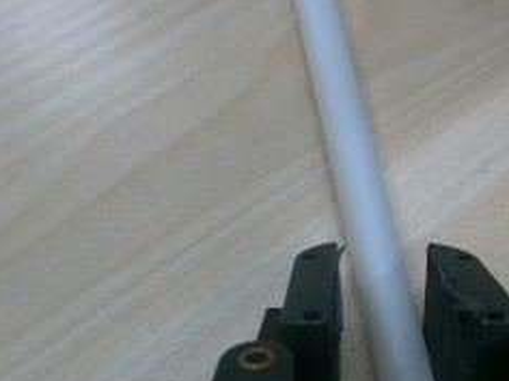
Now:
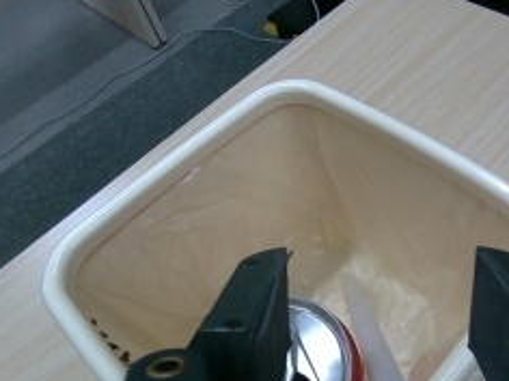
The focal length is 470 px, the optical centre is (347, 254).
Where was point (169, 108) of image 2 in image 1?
out of view
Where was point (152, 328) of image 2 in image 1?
out of view
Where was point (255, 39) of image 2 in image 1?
out of view
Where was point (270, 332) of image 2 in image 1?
on the gripper
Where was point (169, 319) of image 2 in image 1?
out of view
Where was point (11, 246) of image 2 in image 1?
out of view
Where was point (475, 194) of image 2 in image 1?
out of view
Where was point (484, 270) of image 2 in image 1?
on the gripper
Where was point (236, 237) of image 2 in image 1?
out of view
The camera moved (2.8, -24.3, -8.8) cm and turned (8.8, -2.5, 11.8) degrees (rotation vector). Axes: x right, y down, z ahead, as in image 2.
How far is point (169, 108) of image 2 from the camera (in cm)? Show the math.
Match in image 1: out of view, so can't triangulate
Depth by eye: about 138.3 cm
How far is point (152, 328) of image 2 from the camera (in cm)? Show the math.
Match in image 1: out of view, so can't triangulate
Depth by eye: about 24.1 cm
